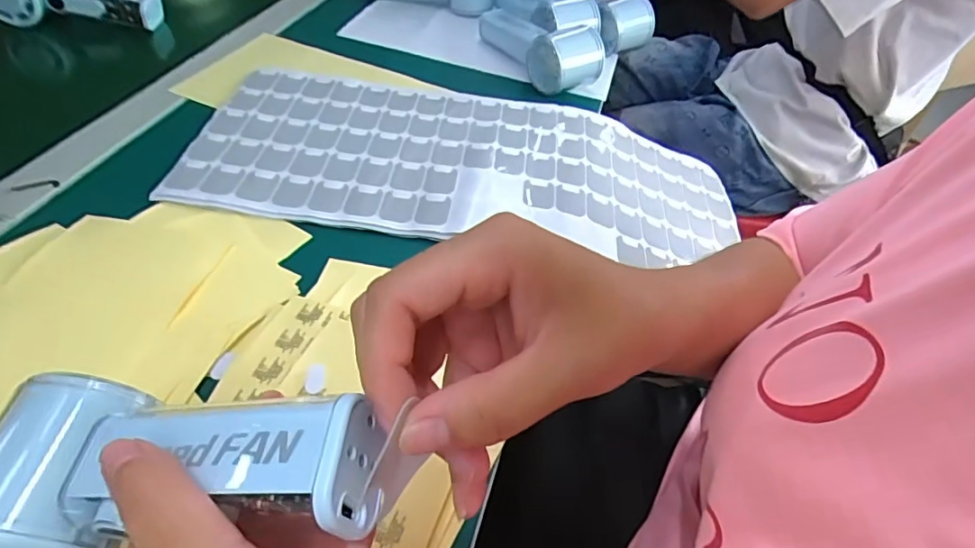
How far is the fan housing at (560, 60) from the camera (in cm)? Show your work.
Edge pixels: (526, 71), (604, 45)
True size ≈ 8.1 cm
Apparent size = √((604 - 526)² + (71 - 45)²) = 82 px
Focal length ≈ 550 px
Distance from the camera = focal length · true size / apparent size = 550 · 8.1 / 82 = 54.3 cm
